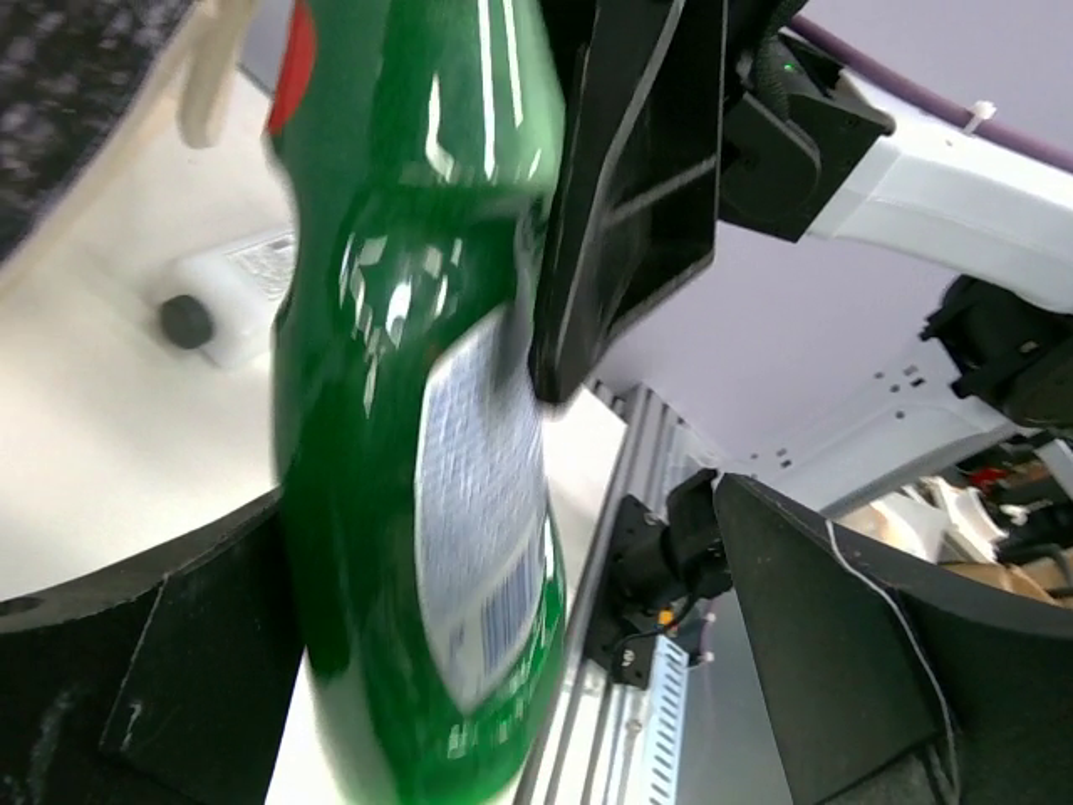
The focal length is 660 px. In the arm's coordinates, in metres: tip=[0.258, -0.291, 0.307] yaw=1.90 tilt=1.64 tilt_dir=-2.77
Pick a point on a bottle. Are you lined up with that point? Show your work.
Bottle: pixel (419, 388)
Where the gripper would land if it went straight down: (157, 787)
Gap right in the picture ≈ -0.042 m, after correcting for the viewing angle (in raw pixels, the point is right of the landing spot)
Gap up in the picture ≈ -0.016 m, after correcting for the viewing angle (in raw pixels, the point is above the landing spot)
Picture right, in the arm's axes = (cos(yaw), sin(yaw)) = (cos(1.90), sin(1.90)) = (-0.323, 0.946)
Picture up, in the arm's axes = (-sin(yaw), cos(yaw)) = (-0.946, -0.323)
Move = gap right × picture right + gap up × picture up = -0.042 × (-0.323, 0.946) + (-0.016) × (-0.946, -0.323) = (0.029, -0.035) m
Goal = tip + move = (0.258, -0.291) + (0.029, -0.035) = (0.287, -0.326) m
Length of the move = √(0.029² + (-0.035)²) = 0.045 m
Lined up (within 0.02 m)? 0.045 ≥ 0.02, so no
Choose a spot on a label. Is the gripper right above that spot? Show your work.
Label: pixel (488, 502)
Where the gripper would land if it went straight down: (157, 787)
Gap right in the picture ≈ -0.018 m, after correcting for the viewing angle (in raw pixels, the point is right of the landing spot)
Gap up in the picture ≈ -0.017 m, after correcting for the viewing angle (in raw pixels, the point is above the landing spot)
Picture right, in the arm's axes = (cos(yaw), sin(yaw)) = (cos(1.90), sin(1.90)) = (-0.323, 0.946)
Picture up, in the arm's axes = (-sin(yaw), cos(yaw)) = (-0.946, -0.323)
Move = gap right × picture right + gap up × picture up = -0.018 × (-0.323, 0.946) + (-0.017) × (-0.946, -0.323) = (0.022, -0.012) m
Goal = tip + move = (0.258, -0.291) + (0.022, -0.012) = (0.280, -0.303) m
Length of the move = √(0.022² + (-0.012)²) = 0.025 m
Lined up (within 0.02 m)? 0.025 ≥ 0.02, so no
